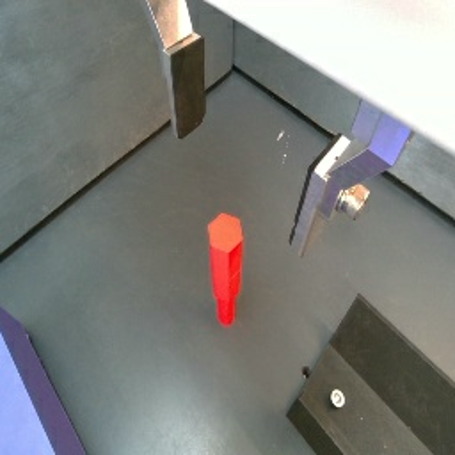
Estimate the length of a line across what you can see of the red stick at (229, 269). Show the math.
Actual size ≈ 1.9 cm
Edge pixels: (212, 269), (240, 269)
Apparent size = 240 − 212 = 28 px
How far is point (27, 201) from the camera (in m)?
0.29
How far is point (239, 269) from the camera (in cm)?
19.1
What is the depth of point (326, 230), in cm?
29.2
